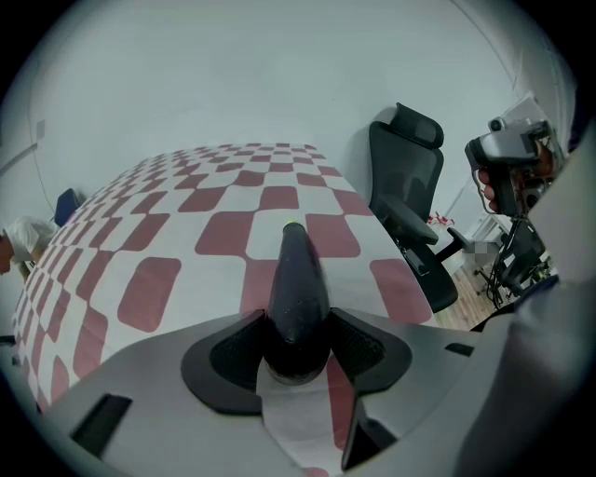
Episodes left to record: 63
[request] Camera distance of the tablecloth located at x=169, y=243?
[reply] About 145 millimeters from the camera.
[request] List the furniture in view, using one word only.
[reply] Table, chair
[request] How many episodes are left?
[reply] 63 episodes
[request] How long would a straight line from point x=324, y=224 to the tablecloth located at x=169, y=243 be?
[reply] 214 millimeters
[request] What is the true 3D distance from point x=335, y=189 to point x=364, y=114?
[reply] ~629 millimeters
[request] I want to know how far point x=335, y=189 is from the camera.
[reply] The camera is 286 millimeters from point x=335, y=189.
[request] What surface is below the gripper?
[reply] A table with a checked cover
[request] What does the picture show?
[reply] A gripper holds a dark, elongated object over a table with a red and white checked cover, with a black office chair nearby.
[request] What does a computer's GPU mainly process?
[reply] Graphics and parallel calculations
